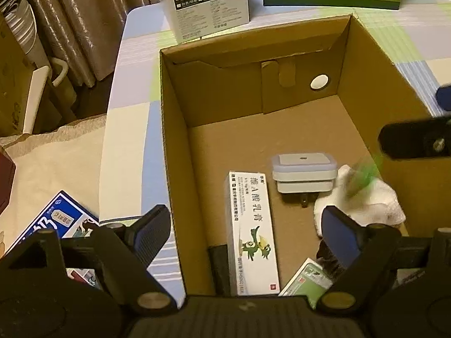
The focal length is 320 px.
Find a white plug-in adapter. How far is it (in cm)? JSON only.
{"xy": [303, 176], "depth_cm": 29.0}
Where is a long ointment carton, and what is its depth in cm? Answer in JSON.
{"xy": [253, 228], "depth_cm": 28.3}
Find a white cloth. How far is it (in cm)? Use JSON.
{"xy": [365, 203], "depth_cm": 27.3}
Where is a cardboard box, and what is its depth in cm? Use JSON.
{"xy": [378, 85], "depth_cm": 30.4}
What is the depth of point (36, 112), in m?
0.934
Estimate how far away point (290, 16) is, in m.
0.534
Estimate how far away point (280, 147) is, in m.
0.375
